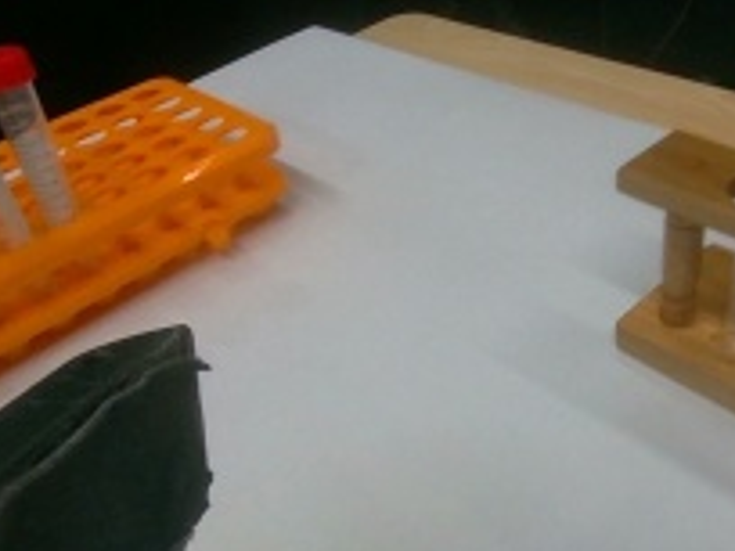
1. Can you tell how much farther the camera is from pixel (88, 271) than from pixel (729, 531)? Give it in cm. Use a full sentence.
Subtracting the depth of pixel (729, 531) from that of pixel (88, 271) gives 16.0 cm.
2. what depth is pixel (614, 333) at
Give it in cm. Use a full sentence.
From the lens, pixel (614, 333) is about 31.5 cm away.
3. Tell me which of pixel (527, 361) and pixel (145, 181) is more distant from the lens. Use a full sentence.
Seen from the camera, of pixel (527, 361) and pixel (145, 181) the further one is pixel (145, 181).
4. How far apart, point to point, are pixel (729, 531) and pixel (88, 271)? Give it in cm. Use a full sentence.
distance from pixel (729, 531) to pixel (88, 271) is roughly 30.3 cm
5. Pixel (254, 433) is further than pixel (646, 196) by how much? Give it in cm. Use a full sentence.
The depth offset of pixel (254, 433) relative to pixel (646, 196) is 6.6 cm.
